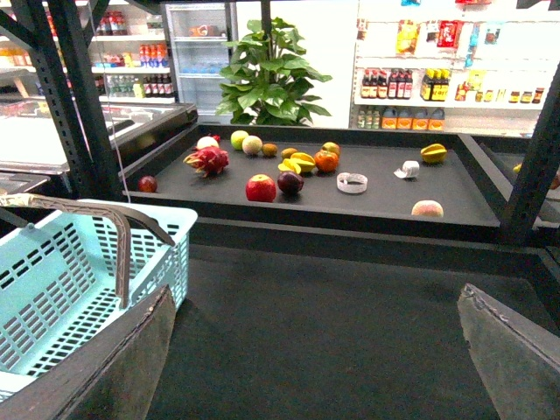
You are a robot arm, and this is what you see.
Please tell me the depth of the surface at (x=373, y=318) as seen from the camera.
=> The surface at (x=373, y=318) lies at roughly 67.7 centimetres from the camera.
I'd like the distance from the camera to the surface at (x=279, y=385).
=> The image puts the surface at (x=279, y=385) at a depth of 56.3 centimetres.
For the log: distance between the surface at (x=161, y=335) and the surface at (x=79, y=150)?
=> Measured point to point, the surface at (x=161, y=335) and the surface at (x=79, y=150) are 93.5 centimetres apart.
Tell me the distance between the camera and the surface at (x=39, y=248).
=> The range from the camera to the surface at (x=39, y=248) is 60.9 centimetres.
How far away does the surface at (x=79, y=150) sit from the point where this was shot?
=> From where the picture was taken, the surface at (x=79, y=150) is about 87.1 centimetres away.
